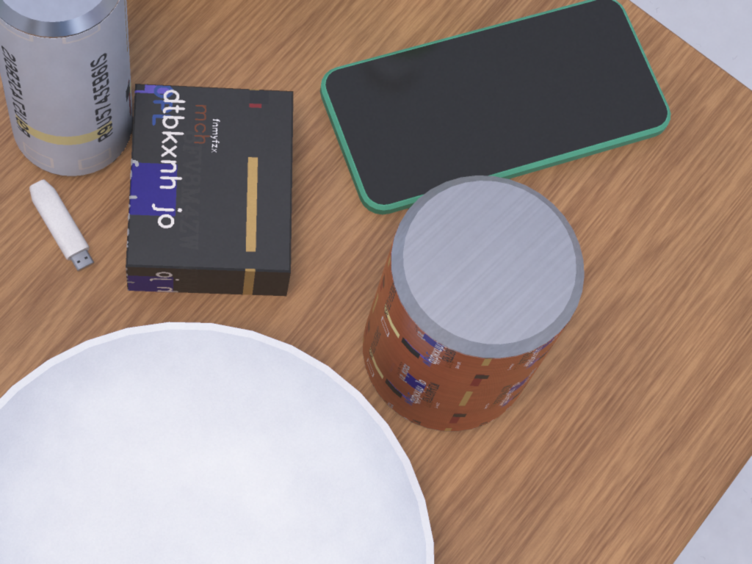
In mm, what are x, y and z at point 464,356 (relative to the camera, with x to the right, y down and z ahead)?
(33, 28, 615)

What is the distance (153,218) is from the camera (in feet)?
2.294

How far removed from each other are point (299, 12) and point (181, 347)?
19.0 cm

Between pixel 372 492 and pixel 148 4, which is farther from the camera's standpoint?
pixel 148 4

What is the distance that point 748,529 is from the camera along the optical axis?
5.380 feet

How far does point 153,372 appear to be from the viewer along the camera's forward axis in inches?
26.69

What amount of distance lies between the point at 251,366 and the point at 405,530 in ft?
0.300

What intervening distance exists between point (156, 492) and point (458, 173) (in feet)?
0.645

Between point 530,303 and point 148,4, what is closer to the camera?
point 530,303

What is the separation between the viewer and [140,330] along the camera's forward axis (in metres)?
0.663

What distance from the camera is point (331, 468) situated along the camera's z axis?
2.235 ft

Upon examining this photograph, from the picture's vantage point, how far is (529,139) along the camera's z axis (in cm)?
75.7

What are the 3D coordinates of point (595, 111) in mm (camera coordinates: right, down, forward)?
(101, -79, 766)

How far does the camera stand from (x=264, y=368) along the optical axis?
0.677 meters

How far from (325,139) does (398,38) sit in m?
0.064

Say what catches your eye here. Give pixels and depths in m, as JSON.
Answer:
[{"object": "plug", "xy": [61, 225], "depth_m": 0.719}, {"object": "box", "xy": [210, 191], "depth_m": 0.706}]

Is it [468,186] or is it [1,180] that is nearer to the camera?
[468,186]

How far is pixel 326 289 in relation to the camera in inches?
28.71
